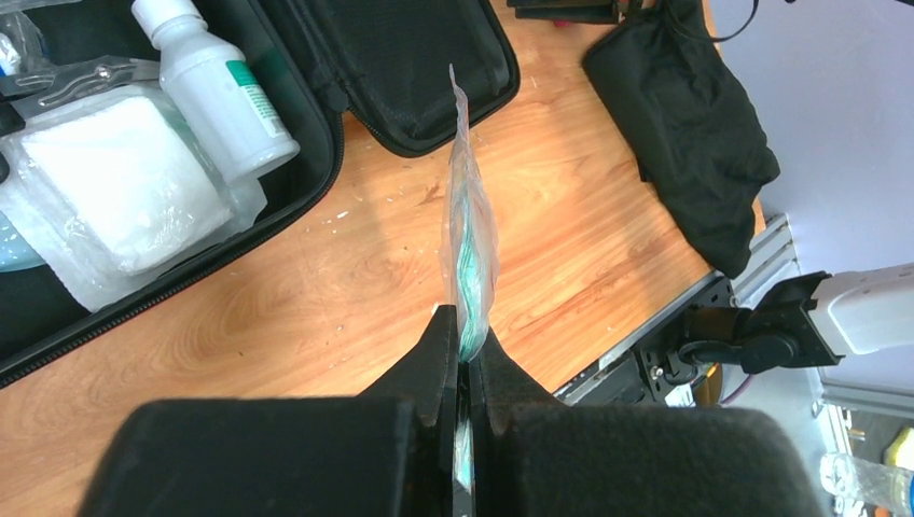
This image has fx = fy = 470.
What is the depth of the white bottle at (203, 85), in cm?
24.7
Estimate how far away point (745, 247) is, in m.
0.578
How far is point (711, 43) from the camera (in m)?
0.552
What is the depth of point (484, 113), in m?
0.344
